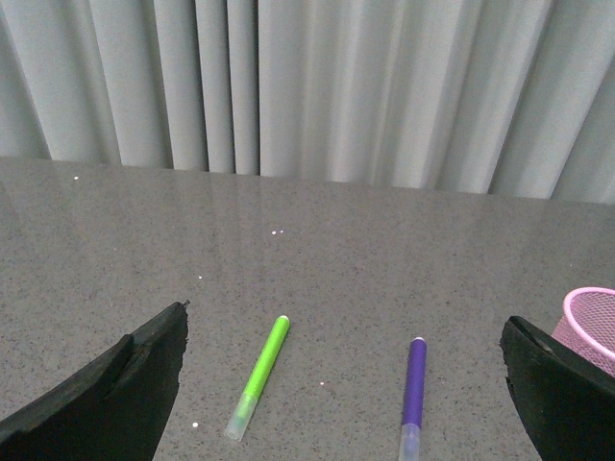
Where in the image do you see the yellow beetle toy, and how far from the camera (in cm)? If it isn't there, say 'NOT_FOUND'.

NOT_FOUND

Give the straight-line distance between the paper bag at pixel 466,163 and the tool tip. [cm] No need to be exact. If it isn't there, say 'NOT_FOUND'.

NOT_FOUND

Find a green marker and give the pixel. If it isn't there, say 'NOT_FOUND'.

260,376

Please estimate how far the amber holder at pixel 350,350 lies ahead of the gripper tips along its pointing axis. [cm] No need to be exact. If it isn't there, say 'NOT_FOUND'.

NOT_FOUND

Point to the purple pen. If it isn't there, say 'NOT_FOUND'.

413,385

